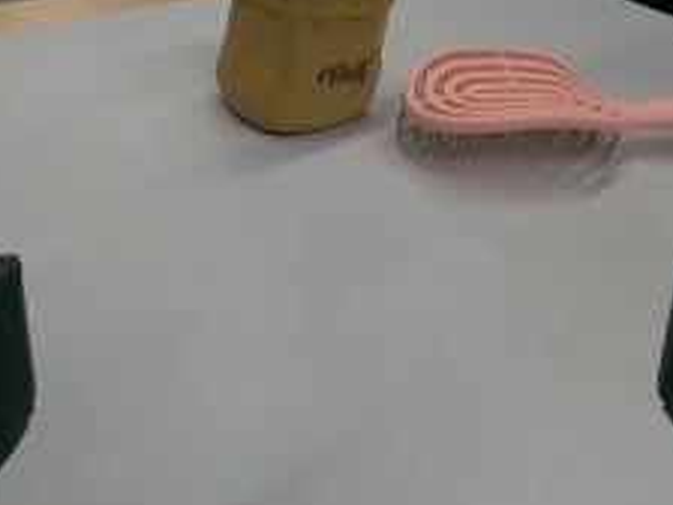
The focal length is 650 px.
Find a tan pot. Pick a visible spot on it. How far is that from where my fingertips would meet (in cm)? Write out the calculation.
Where the fingertips would meet: at (332, 281), depth ≈ 11.4 cm
Tan pot: at (301, 55), depth ≈ 30.1 cm
Forward = object depth − fingertip depth = 30.1 − 11.4 = 18.7 cm
Right of the fingertips ≈ 0.2 cm
Down from the fingertips ≈ -9.2 cm
Distance = √(forward² + right² + down²) = √(18.7² + 0.2² + (-9.2)²) = 20.8 cm
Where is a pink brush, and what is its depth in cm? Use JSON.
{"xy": [500, 103], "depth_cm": 31.3}
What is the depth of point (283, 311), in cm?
23.2
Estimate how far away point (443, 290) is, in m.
0.25
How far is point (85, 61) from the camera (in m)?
0.37
